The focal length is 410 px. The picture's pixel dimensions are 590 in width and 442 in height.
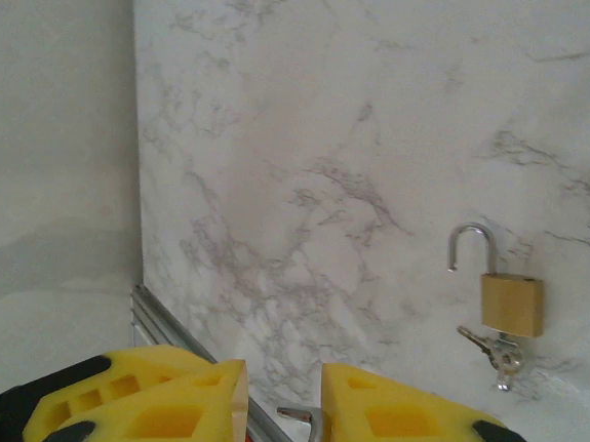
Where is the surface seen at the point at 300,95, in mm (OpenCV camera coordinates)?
(4, -90, 292)

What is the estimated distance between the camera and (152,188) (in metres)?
0.578

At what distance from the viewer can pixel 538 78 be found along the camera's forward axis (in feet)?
0.555

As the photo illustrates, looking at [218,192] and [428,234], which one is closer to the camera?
[428,234]

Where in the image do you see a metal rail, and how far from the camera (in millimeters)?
[174, 329], 564 millimeters

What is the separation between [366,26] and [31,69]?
0.546 meters

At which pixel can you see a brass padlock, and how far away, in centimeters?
(512, 302), 17.5 centimeters

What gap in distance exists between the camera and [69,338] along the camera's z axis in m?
0.678

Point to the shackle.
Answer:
(313, 439)

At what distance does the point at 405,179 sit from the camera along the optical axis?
0.227 m

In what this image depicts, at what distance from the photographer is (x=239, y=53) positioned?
352 millimetres

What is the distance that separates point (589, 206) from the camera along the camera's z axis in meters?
0.159

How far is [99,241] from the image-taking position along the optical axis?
67.3 centimetres

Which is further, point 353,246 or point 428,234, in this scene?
point 353,246

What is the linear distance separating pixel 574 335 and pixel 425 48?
5.88 inches

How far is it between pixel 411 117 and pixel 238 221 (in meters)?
0.209

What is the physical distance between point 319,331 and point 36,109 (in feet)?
1.793

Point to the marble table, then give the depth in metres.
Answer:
(292, 181), 0.309 metres

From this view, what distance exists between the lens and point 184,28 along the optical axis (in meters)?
0.440

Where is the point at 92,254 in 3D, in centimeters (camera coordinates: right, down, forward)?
(-34.3, 5.8, 67.2)

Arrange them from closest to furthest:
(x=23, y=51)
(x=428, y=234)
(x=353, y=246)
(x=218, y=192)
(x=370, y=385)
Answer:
(x=370, y=385)
(x=428, y=234)
(x=353, y=246)
(x=218, y=192)
(x=23, y=51)
